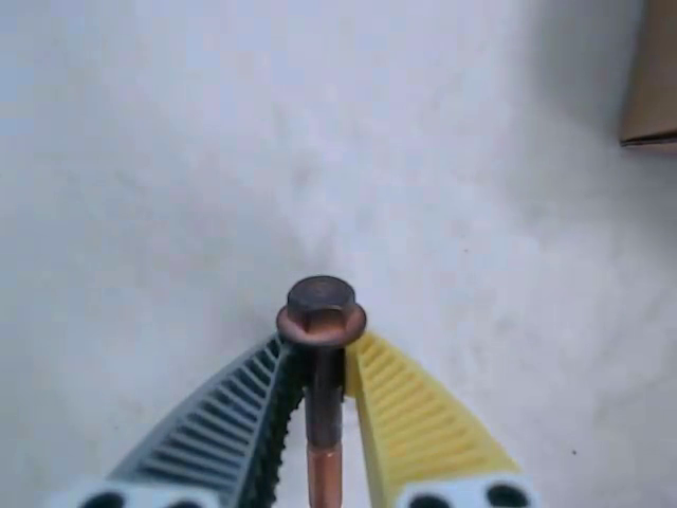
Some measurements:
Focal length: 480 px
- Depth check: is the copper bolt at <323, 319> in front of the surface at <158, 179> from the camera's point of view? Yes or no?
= yes
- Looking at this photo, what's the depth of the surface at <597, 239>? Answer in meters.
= 0.153
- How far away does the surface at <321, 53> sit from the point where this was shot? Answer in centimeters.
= 15.4
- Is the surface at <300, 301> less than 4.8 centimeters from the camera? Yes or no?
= no
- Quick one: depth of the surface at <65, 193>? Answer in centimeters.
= 16.0
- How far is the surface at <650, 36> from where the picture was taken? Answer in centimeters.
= 13.7
